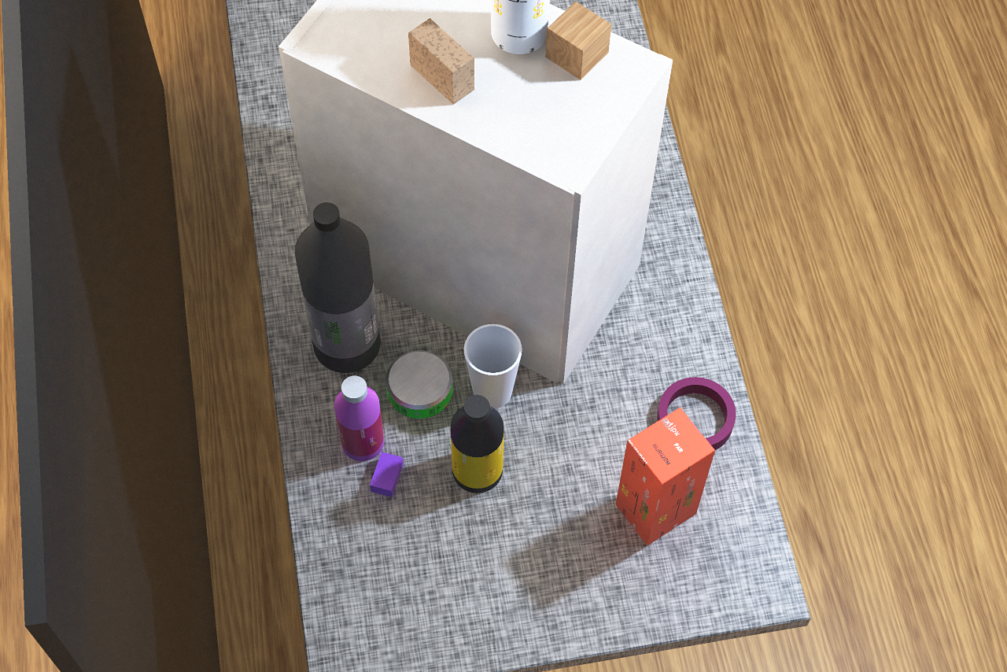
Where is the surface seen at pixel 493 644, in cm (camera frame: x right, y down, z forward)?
(-1.2, 36.7, 191.0)

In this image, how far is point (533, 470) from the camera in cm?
201.9

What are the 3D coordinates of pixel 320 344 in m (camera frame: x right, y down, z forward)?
(-0.232, 0.010, 2.033)

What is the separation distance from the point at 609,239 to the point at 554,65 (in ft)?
0.800

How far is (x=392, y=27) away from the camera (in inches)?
70.82

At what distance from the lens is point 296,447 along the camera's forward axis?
2.031 m

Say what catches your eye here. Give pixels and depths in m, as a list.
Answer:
- cup (492, 357): 2.046 m

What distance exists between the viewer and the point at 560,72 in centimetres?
177.1

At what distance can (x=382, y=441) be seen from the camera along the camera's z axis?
6.622 feet

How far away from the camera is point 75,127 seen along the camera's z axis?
2.096 metres

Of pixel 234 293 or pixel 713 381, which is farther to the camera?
pixel 234 293

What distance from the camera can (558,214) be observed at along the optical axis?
1742 mm

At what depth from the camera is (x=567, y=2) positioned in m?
2.383

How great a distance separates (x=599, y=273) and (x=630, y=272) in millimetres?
183

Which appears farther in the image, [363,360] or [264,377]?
[264,377]

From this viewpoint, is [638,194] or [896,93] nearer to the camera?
[638,194]

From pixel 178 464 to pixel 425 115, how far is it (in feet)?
3.698

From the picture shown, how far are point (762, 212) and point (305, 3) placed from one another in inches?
49.17
